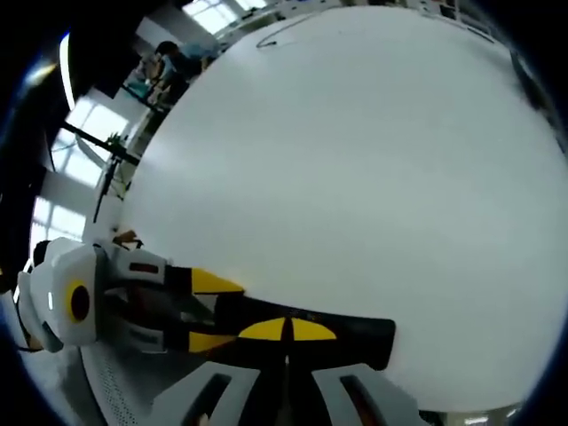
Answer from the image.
Q1. depth from camera for the point at column 396, row 351
I need it in cm.
A1. Around 9.7 centimetres

Q2. whats closer to the camera the point at column 303, row 199 or the point at column 246, row 87
A2. The point at column 303, row 199

Q3. Estimate depth: the point at column 317, row 306. I need it in cm.
A3. Around 13.5 centimetres

Q4. What depth would a depth sensor at the camera report for the point at column 343, row 245 in cm?
A4. Around 14.0 centimetres

